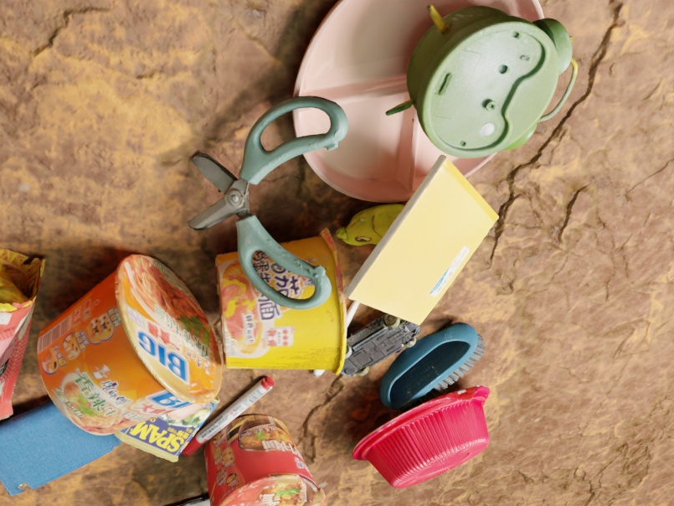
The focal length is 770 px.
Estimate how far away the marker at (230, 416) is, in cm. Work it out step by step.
Edge pixels: (182, 453), (271, 378)
True size across the line of sight ≈ 13.7 cm
Apparent size = √((271 - 182)² + (453 - 378)²) = 116 px
Depth = focal length × true size / apparent size = 770 × 13.7 / 116 = 90.9 cm
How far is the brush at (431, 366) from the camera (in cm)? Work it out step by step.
Edge pixels: (379, 397), (479, 335)
True size across the line of sight ≈ 13.9 cm
Apparent size = √((479 - 379)² + (397 - 335)²) = 118 px
Depth = focal length × true size / apparent size = 770 × 13.9 / 118 = 90.7 cm
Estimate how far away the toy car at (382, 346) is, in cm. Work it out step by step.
Edge pixels: (341, 373), (419, 326)
True size across the line of sight ≈ 10.3 cm
Apparent size = √((419 - 341)² + (373 - 326)²) = 91 px
Depth = focal length × true size / apparent size = 770 × 10.3 / 91 = 87.2 cm
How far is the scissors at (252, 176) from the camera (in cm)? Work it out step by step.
Edge pixels: (298, 96), (298, 310)
True size across the line of sight ≈ 17.8 cm
Apparent size = 310 - 96 = 214 px
Depth = focal length × true size / apparent size = 770 × 17.8 / 214 = 64.0 cm
